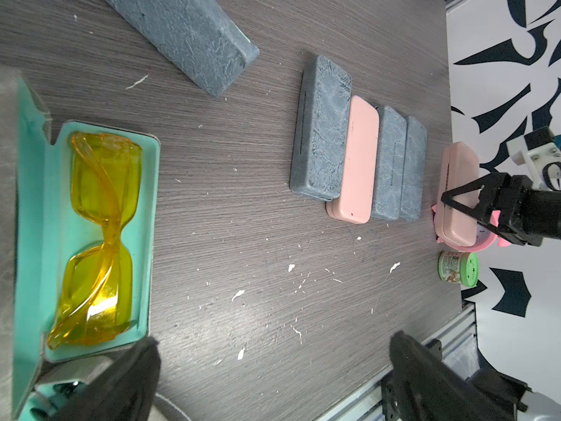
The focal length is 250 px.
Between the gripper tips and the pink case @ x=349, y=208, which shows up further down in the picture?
the gripper tips
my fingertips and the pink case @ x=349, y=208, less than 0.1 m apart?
no
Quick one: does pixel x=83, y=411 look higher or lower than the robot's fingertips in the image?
lower
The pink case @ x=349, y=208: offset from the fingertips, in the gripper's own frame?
0.104 m to the right / 0.056 m down / 0.233 m forward
